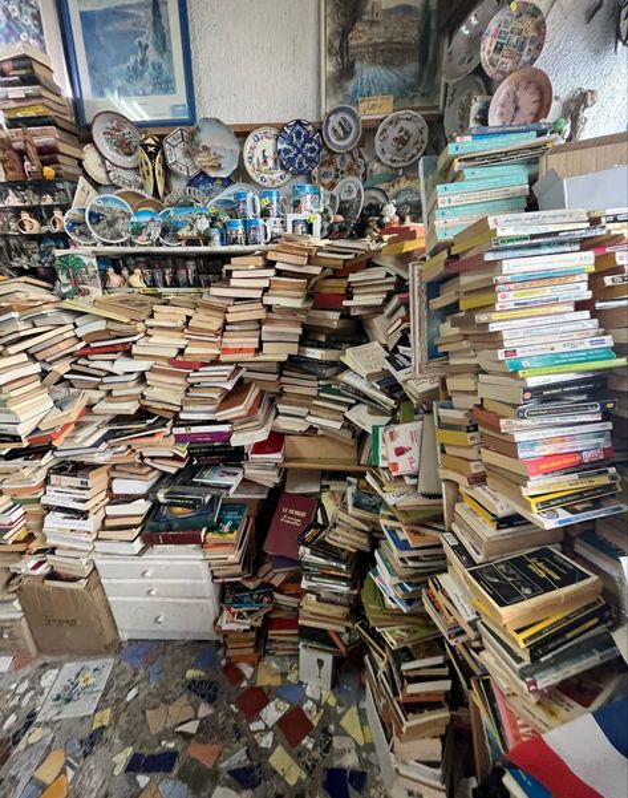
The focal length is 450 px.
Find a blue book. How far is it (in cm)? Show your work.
Position in the image: (558, 359)
Edge pixels: (506, 364), (614, 352)
Size in the image = √((614 − 506)² + (364 − 352)²) = 109 px
Real size ≈ 18.6 cm
Distance from the camera = focal length × real size / size in the image = 450 × 18.6 / 109 = 76.8 cm
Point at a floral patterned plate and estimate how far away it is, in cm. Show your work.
Position in the image: (117, 138)
Edge pixels: (100, 113), (136, 167)
Size in the image = √((136 − 100)² + (167 − 113)²) = 65 px
Real size ≈ 22.8 cm
Distance from the camera = focal length × real size / size in the image = 450 × 22.8 / 65 = 157.8 cm
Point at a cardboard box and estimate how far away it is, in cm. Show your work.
Position in the image: (69, 616)
Edge pixels: (17, 591), (118, 640)
Size in the image = √((118 − 17)² + (640 − 591)²) = 112 px
Real size ≈ 36.3 cm
Distance from the camera = focal length × real size / size in the image = 450 × 36.3 / 112 = 145.8 cm
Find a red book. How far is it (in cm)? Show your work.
Position in the image: (290, 525)
Edge pixels: (275, 555), (302, 497)
Size in the image = √((302 − 275)² + (555 − 497)²) = 64 px
Real size ≈ 20.6 cm
Distance from the camera = focal length × real size / size in the image = 450 × 20.6 / 64 = 144.8 cm
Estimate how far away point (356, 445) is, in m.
1.418
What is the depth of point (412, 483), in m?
1.114
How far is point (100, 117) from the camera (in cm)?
155.2
